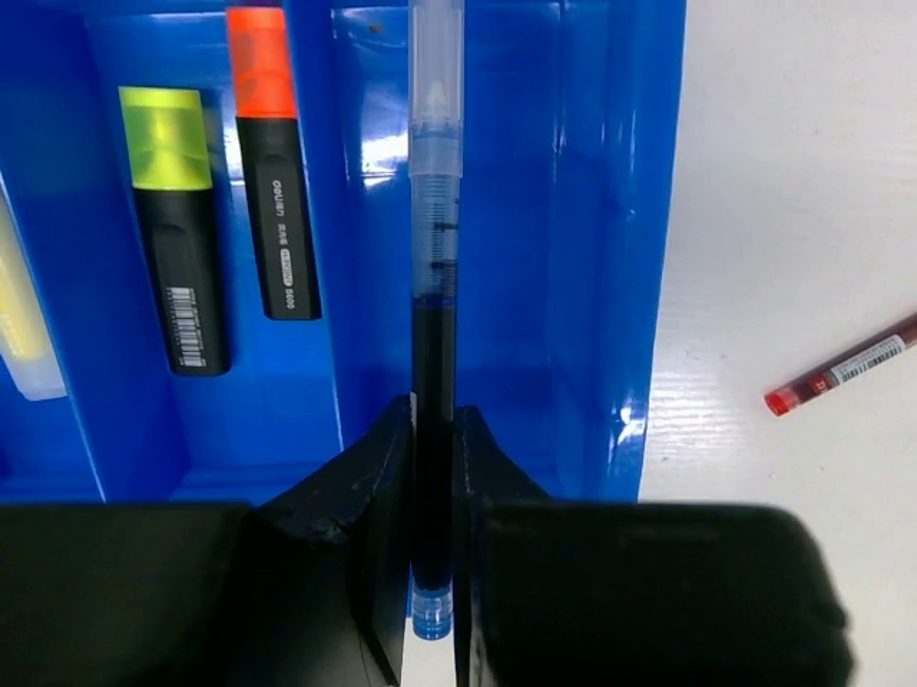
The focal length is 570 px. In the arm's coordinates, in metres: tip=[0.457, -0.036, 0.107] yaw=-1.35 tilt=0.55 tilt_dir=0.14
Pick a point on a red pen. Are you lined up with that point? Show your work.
Red pen: pixel (899, 337)
Going straight down, the gripper lands at: (435, 320)
Offset right in the picture ≈ 0.198 m
Offset up in the picture ≈ -0.008 m
Picture right, in the arm's axes = (cos(yaw), sin(yaw)) = (cos(-1.35), sin(-1.35)) = (0.219, -0.976)
Picture up, in the arm's axes = (-sin(yaw), cos(yaw)) = (0.976, 0.219)
Move = offset right × picture right + offset up × picture up = 0.198 × (0.219, -0.976) + (-0.008) × (0.976, 0.219) = (0.036, -0.195) m
Target = tip + move = (0.457, -0.036) + (0.036, -0.195) = (0.493, -0.231) m
Length of the move = √(0.036² + (-0.195)²) = 0.198 m
Lined up (within 0.02 m)? 0.198 ≥ 0.02, so no
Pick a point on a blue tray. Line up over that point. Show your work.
Blue tray: pixel (570, 82)
Going straight down, the gripper lands at: (435, 320)
Offset right in the picture ≈ 0.046 m
Offset up in the picture ≈ 0.088 m
Picture right, in the arm's axes = (cos(yaw), sin(yaw)) = (cos(-1.35), sin(-1.35)) = (0.219, -0.976)
Picture up, in the arm's axes = (-sin(yaw), cos(yaw)) = (0.976, 0.219)
Move = offset right × picture right + offset up × picture up = 0.046 × (0.219, -0.976) + 0.088 × (0.976, 0.219) = (0.096, -0.026) m
Target = tip + move = (0.457, -0.036) + (0.096, -0.026) = (0.553, -0.062) m
Length of the move = √(0.096² + (-0.026)²) = 0.099 m
Lined up before the move (within 0.02 m)? 0.099 ≥ 0.02, so no
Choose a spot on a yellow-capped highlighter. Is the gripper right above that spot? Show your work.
Yellow-capped highlighter: pixel (164, 118)
Going straight down, the gripper lands at: (435, 320)
Offset right in the picture ≈ -0.090 m
Offset up in the picture ≈ 0.075 m
Picture right, in the arm's axes = (cos(yaw), sin(yaw)) = (cos(-1.35), sin(-1.35)) = (0.219, -0.976)
Picture up, in the arm's axes = (-sin(yaw), cos(yaw)) = (0.976, 0.219)
Move = offset right × picture right + offset up × picture up = -0.090 × (0.219, -0.976) + 0.075 × (0.976, 0.219) = (0.053, 0.104) m
Target = tip + move = (0.457, -0.036) + (0.053, 0.104) = (0.510, 0.068) m
Length of the move = √(0.053² + 0.104²) = 0.117 m
Lined up (within 0.02 m)? 0.117 ≥ 0.02, so no
